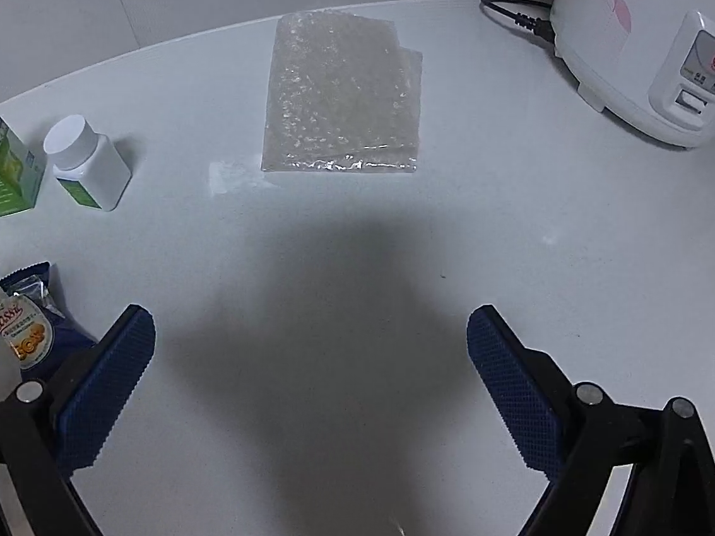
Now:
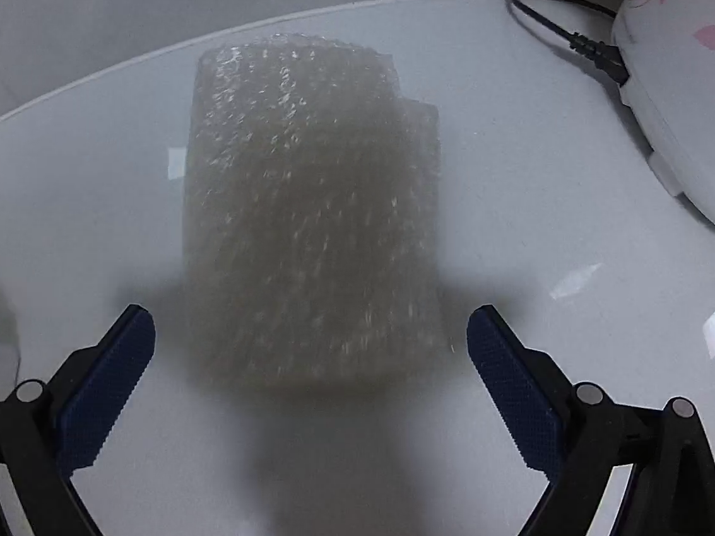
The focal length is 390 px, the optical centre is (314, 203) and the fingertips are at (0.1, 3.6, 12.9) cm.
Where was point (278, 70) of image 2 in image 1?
[326, 26]
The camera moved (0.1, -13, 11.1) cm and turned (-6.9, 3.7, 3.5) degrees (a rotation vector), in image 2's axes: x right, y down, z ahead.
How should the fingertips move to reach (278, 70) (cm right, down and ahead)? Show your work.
In image 1: (326, 26)
Lens distortion: too large to triangulate
Estimated depth ≈ 19.7 cm
Right of the camera ≈ -1.9 cm
Down from the camera ≈ -7.0 cm
From the fingertips = (right, down, depth) − fingertips = (-1.9, -7.0, 19.7) − (0.1, 3.6, 12.9) = (-2.0, -10.6, 6.8) cm
Between the fingers? no
